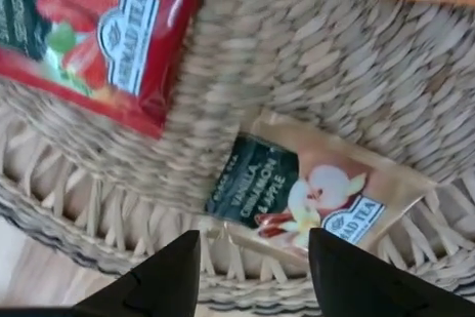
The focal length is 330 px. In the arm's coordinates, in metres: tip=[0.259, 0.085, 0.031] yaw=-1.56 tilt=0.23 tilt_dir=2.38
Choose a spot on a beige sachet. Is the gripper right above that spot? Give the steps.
Beige sachet: at (316, 195)
Going straight down, the gripper lands at: (263, 198)
Error right in the picture ≈ 0.021 m
Error up in the picture ≈ 0.004 m
Picture right, in the arm's axes = (cos(yaw), sin(yaw)) = (cos(-1.56), sin(-1.56)) = (0.011, -1.000)
Picture up, in the arm's axes = (-sin(yaw), cos(yaw)) = (1.000, 0.011)
Move = error right × picture right + error up × picture up = 0.021 × (0.011, -1.000) + 0.004 × (1.000, 0.011) = (0.004, -0.021) m
Target = tip + move = (0.259, 0.085) + (0.004, -0.021) = (0.263, 0.064) m
Distance to move = √(0.004² + (-0.021)²) = 0.021 m
Lined up (within 0.02 m)? 0.021 ≥ 0.02, so no
